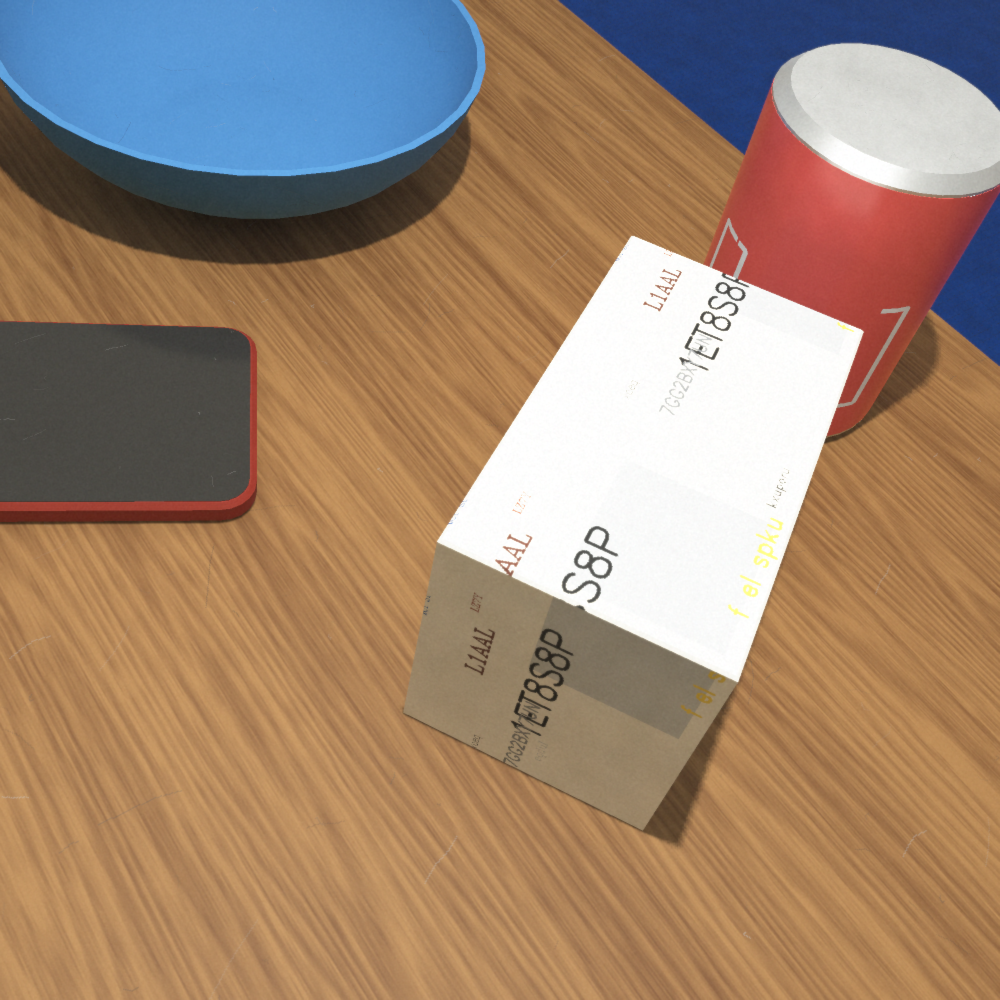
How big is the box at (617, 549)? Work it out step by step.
Physical size ~ 14.7 cm
Edges: (511, 765), (748, 284)
Apparent size = sqrt((748 - 511)**2 + (765 - 284)**2) = 536 px
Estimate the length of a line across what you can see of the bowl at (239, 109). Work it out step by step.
Physical size ~ 14.9 cm
Edges: (21, 109), (469, 109)
Apparent size = 469 - 21 = 448 px
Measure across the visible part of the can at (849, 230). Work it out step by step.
Physical size ~ 7.2 cm
Edges: (741, 166), (942, 286)
Apparent size = sqrt((942 - 741)**2 + (286 - 166)**2) = 234 px
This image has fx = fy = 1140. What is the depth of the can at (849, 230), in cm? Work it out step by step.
Distance = focal length * physical size / apparent size = 1140 * 7.2 / 234 = 35.1 cm
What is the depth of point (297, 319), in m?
0.396
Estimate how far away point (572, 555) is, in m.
0.251
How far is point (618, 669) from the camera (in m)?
0.253
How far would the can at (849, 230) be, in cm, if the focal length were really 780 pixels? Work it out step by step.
Distance = focal length * physical size / apparent size = 780 * 7.2 / 234 = 24.0 cm
